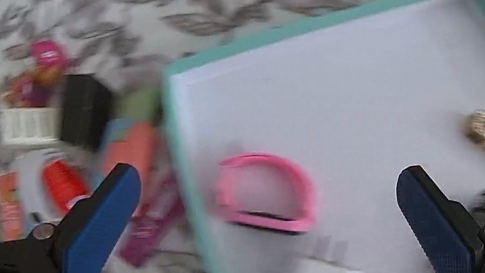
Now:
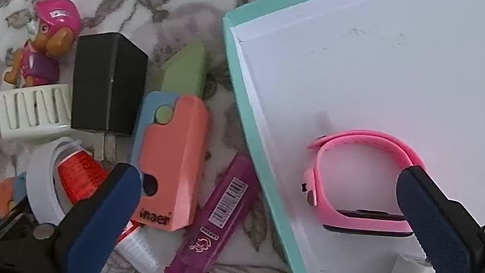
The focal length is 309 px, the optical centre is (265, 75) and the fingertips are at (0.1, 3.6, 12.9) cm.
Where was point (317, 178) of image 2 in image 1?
[225, 188]
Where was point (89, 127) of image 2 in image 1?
[72, 141]
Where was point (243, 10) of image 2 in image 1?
[182, 62]
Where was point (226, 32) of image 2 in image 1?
[165, 80]
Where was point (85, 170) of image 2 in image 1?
[63, 172]
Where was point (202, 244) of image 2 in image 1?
[145, 232]
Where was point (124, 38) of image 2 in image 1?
[99, 78]
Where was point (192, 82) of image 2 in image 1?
[144, 114]
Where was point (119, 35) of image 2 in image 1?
[95, 75]
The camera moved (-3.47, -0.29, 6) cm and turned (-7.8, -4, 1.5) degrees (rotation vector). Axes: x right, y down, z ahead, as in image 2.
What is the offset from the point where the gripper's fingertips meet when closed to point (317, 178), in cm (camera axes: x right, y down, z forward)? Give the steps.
Same point in image 1: (225, 188)
Lens distortion: too large to triangulate
Depth ≈ 13.5 cm
Right of the camera ≈ 2.4 cm
Down from the camera ≈ 4.7 cm
Offset = (right, down, depth) − fingertips = (2.4, 4.7, 13.5) − (0.1, 3.6, 12.9) = (2.3, 1.1, 0.6) cm
Between the fingers? maybe
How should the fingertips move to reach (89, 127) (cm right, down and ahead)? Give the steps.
Same point in image 1: (72, 141)
Lens distortion: too large to triangulate
Depth ≈ 13.6 cm
Right of the camera ≈ -8.9 cm
Down from the camera ≈ 2.6 cm
Offset = (right, down, depth) − fingertips = (-8.9, 2.6, 13.6) − (0.1, 3.6, 12.9) = (-9.0, -1.0, 0.7) cm
Between the fingers? no
